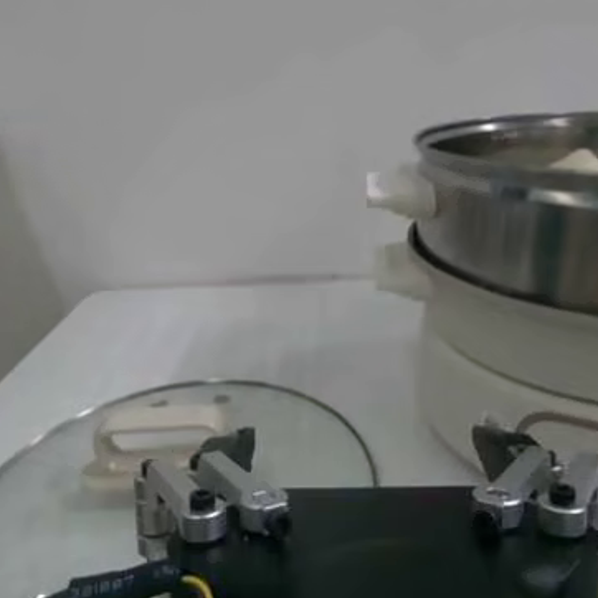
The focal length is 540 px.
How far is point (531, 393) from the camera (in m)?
0.326
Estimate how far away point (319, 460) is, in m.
0.406
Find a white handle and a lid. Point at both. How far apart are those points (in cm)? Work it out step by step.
White handle: at (400, 192), depth ≈ 35.3 cm
Lid: at (40, 531), depth ≈ 35.4 cm
Offset across the image ≈ 32.4 cm
Depth offset = 35.4 - 35.3 = 0.1 cm
Total distance = √(offset across the image² + depth offset²) = √(32.4² + 0.1²) = 32.4 cm
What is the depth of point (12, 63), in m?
0.618
